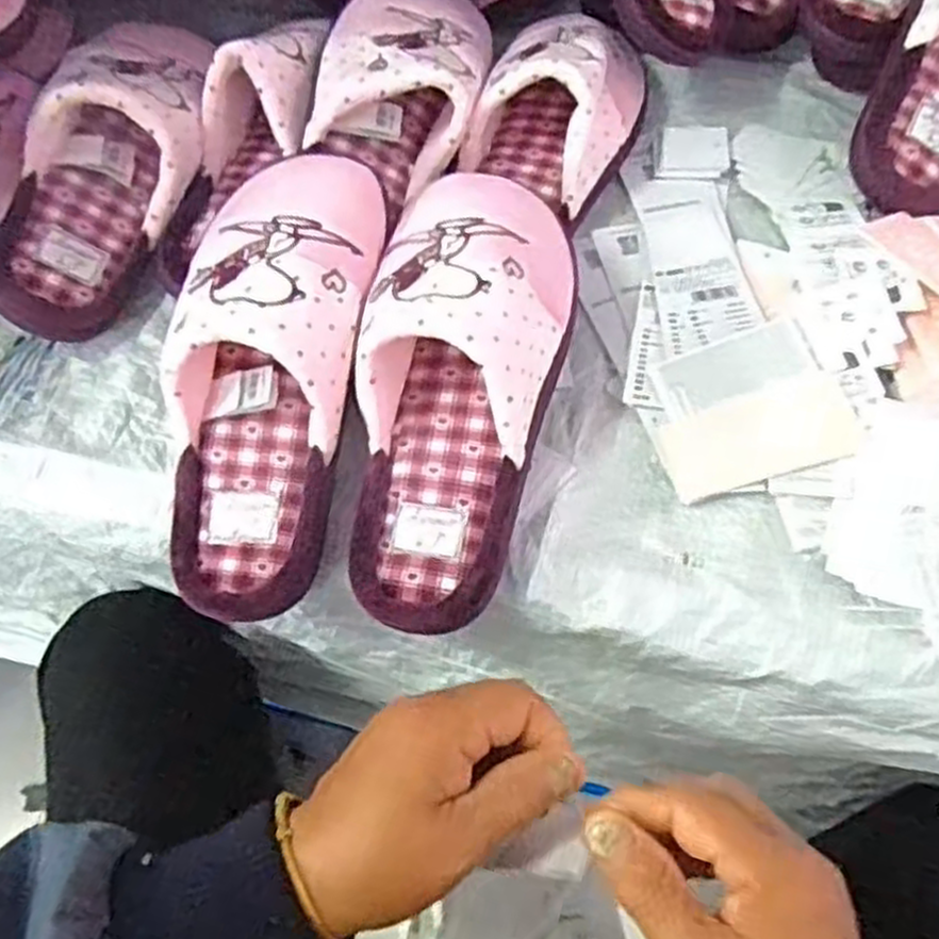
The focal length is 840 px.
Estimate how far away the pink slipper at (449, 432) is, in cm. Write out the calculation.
Edge pixels: (507, 179), (382, 624)
True size parallel to the image plane ≈ 22.4 cm
Size in pixels = √((507 - 382)² + (624 - 179)²) = 462 px
Distance = focal length · true size / size in pixels = 840 · 22.4 / 462 = 40.7 cm
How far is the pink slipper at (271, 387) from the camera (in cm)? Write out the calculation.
Edge pixels: (303, 153), (212, 619)
True size parallel to the image plane ≈ 23.3 cm
Size in pixels = √((303 - 212)² + (619 - 153)²) = 475 px
Distance = focal length · true size / size in pixels = 840 · 23.3 / 475 = 41.2 cm
